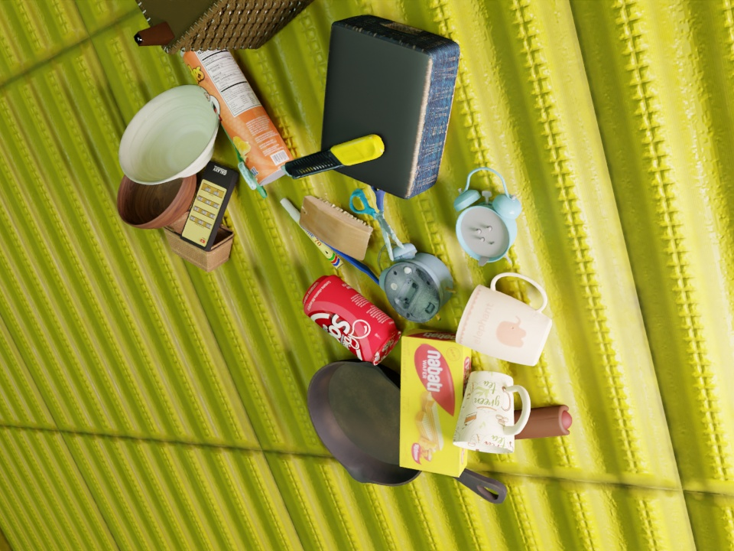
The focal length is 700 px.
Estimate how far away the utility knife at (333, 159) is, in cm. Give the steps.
Edges: (284, 170), (383, 143)
True span parallel to the image plane ≈ 12.8 cm
Span in pixels = √((383 − 284)² + (170 − 143)²) = 103 px
Distance = focal length × true span / span in pixels = 700 × 12.8 / 103 = 87.0 cm
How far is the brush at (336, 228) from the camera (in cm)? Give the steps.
Edges: (301, 209), (368, 244)
True span parallel to the image plane ≈ 10.8 cm
Span in pixels = √((368 − 301)² + (244 − 209)²) = 76 px
Distance = focal length × true span / span in pixels = 700 × 10.8 / 76 = 99.5 cm
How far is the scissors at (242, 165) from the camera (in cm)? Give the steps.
Edges: (229, 139), (267, 194)
True span parallel to the image plane ≈ 9.8 cm
Span in pixels = √((267 − 229)² + (194 − 139)²) = 67 px
Distance = focal length × true span / span in pixels = 700 × 9.8 / 67 = 102.4 cm
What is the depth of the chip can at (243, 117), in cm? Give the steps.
Edges: (203, 51), (279, 178)
True span parallel to the image plane ≈ 21.0 cm
Span in pixels = √((279 − 203)² + (178 − 51)²) = 148 px
Distance = focal length × true span / span in pixels = 700 × 21.0 / 148 = 99.3 cm
